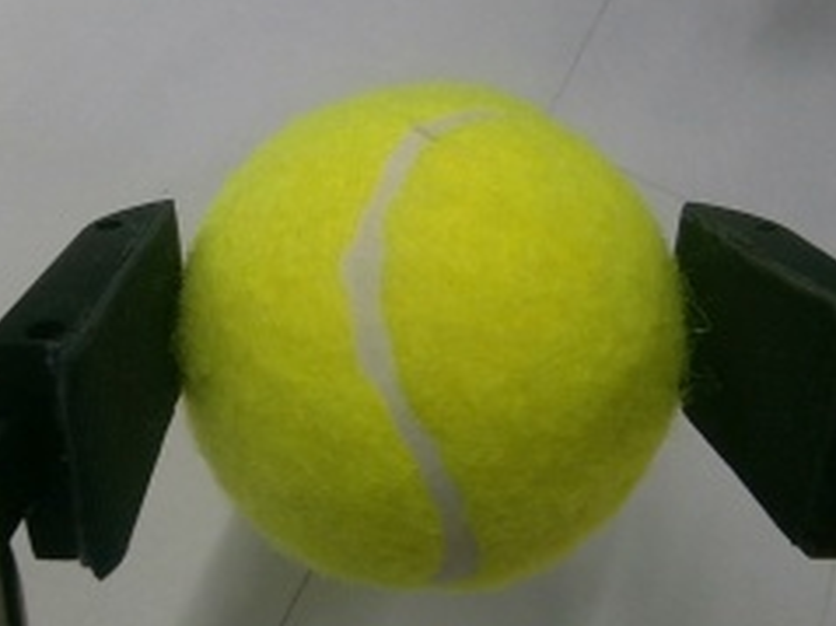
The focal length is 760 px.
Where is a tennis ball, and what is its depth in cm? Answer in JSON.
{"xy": [431, 344], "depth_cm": 8.6}
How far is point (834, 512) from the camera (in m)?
0.08
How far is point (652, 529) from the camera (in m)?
0.15
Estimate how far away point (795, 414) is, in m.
0.08
